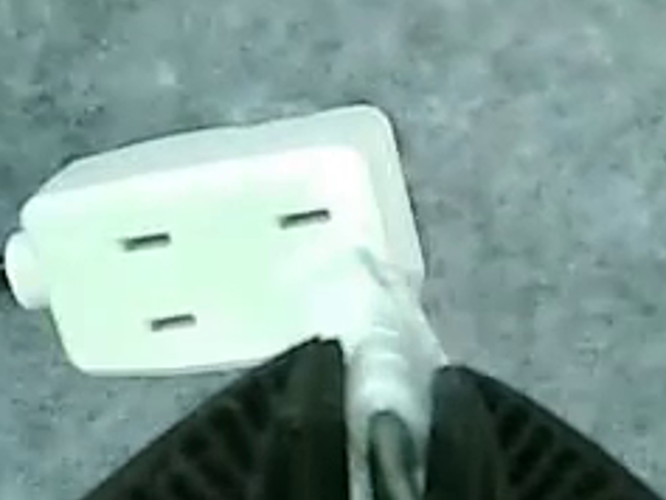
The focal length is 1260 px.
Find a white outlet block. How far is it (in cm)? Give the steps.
Position in the image: (167, 251)
Edges: (15, 296), (410, 205)
Span in pixels = √((410 - 15)² + (296 - 205)²) = 405 px
Actual span ≈ 5.6 cm
Distance from the camera = focal length × actual span / span in pixels = 1260 × 5.6 / 405 = 17.4 cm
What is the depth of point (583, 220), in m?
0.17
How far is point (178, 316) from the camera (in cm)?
16.7
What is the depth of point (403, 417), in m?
0.12
